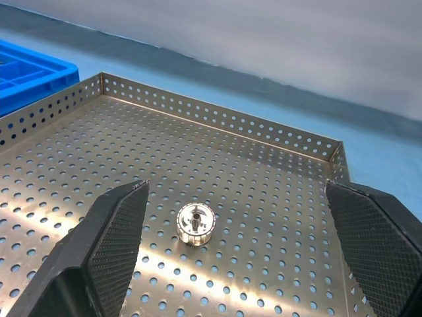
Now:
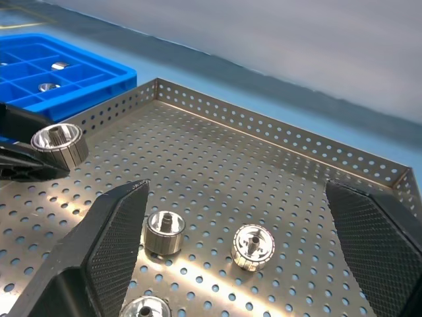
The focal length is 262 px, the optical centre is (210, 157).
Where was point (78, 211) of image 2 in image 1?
[19, 208]
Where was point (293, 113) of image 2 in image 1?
[240, 100]
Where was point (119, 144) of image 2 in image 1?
[64, 140]
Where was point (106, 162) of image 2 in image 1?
[49, 159]
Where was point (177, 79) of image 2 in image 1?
[124, 73]
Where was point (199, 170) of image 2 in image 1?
[147, 160]
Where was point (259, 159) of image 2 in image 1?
[207, 145]
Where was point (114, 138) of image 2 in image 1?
[58, 135]
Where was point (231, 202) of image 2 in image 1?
[178, 187]
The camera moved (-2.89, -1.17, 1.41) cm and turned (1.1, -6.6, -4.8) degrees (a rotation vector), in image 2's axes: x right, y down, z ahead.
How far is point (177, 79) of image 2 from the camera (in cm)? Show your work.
In image 1: (124, 73)
Lens distortion: small
Without the rotation = (124, 73) rotated by (-1.1, 6.6, 4.8) degrees = (164, 75)
Disparity in x = 164 - 177 = -13 px
Pixels from centre = 164 - 210 = -46 px
Depth = (focal length · move right - pixels from centre · move ahead) / disparity = (262 · (-2.89) - (-46) · 1.41) / (-13) = (-757.18 - (-64.86)) / (-13) = -692.32 / (-13) = 53.3 cm
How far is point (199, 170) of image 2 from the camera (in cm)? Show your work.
In image 1: (147, 160)
Lens distortion: small
Without the rotation = (147, 160) rotated by (-1.1, 6.6, 4.8) degrees = (178, 161)
Disparity in x = 178 - 199 = -21 px
Pixels from centre = 178 - 210 = -32 px
Depth = (focal length · move right - pixels from centre · move ahead) / disparity = (262 · (-2.89) - (-32) · 1.41) / (-21) = (-757.18 - (-45.12)) / (-21) = -712.06 / (-21) = 33.9 cm
